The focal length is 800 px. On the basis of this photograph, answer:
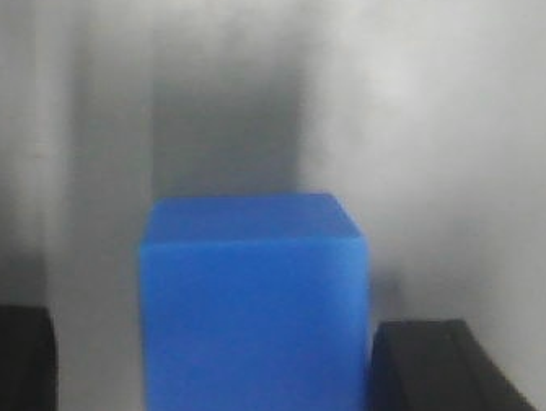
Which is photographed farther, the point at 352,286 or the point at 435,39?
the point at 435,39

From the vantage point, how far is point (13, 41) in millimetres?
144

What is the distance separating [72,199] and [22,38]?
31mm

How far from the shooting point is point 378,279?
0.529 ft

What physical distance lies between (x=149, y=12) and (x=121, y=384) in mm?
72

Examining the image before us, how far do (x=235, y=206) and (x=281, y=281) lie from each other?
0.028 meters

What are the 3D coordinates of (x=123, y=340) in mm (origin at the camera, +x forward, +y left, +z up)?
(157, 29, -26)

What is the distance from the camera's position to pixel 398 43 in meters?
0.152

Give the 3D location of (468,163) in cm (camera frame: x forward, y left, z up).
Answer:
(15.8, -3.7, 0.8)

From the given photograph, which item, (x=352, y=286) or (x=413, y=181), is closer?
(x=352, y=286)

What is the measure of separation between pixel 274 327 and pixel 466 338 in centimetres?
2.7

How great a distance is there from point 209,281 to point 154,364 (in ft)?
0.050

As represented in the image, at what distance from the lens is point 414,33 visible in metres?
0.152

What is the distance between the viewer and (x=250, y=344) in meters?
0.121

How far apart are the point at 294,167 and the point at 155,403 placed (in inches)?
2.12

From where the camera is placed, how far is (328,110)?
153mm

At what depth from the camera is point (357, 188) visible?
6.16 inches

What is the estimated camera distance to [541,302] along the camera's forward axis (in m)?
0.166

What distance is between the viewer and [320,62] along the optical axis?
0.151m

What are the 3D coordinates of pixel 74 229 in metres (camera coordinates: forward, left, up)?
(0.152, 0.038, -0.005)

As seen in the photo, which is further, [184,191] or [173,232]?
[184,191]
